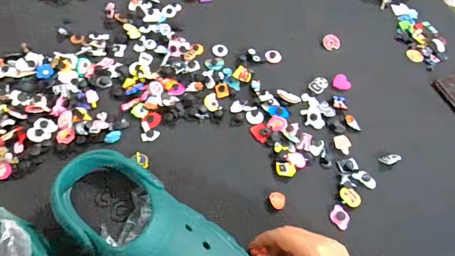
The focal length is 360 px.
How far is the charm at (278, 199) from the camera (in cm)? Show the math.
Edge pixels: (277, 191), (277, 210)
Actual size ≈ 2.3 cm
Apparent size = 210 − 191 = 19 px
Depth = focal length × actual size / apparent size = 360 × 2.3 / 19 = 43.6 cm
